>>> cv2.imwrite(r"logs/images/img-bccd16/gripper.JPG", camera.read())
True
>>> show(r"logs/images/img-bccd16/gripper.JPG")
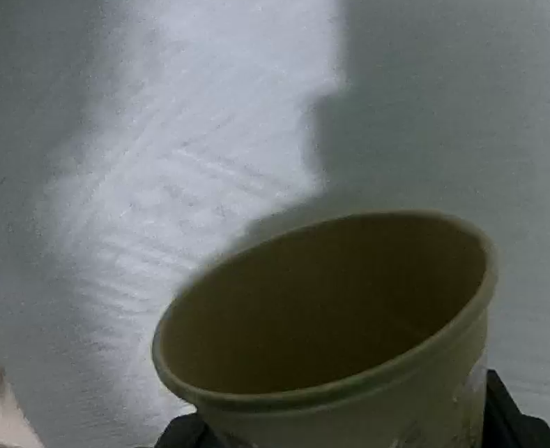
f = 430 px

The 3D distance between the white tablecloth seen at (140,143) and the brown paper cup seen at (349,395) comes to 4in.
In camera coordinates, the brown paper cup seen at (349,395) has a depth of 2in.
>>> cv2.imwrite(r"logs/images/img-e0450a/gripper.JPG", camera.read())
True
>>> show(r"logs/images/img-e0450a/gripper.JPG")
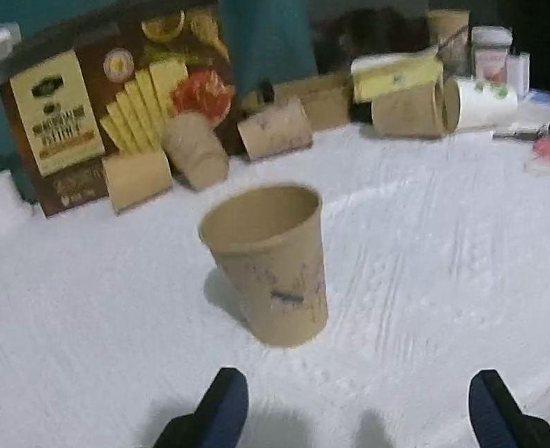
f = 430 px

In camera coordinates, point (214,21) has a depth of 20in.
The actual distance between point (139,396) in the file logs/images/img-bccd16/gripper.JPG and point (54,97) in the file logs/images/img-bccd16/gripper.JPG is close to 4in.
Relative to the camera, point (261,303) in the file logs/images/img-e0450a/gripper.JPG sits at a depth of 10in.
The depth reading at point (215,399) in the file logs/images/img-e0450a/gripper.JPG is 4in.
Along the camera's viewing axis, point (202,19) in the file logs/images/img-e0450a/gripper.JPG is 20in out.
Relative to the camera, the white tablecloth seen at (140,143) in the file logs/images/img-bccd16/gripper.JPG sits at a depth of 5in.
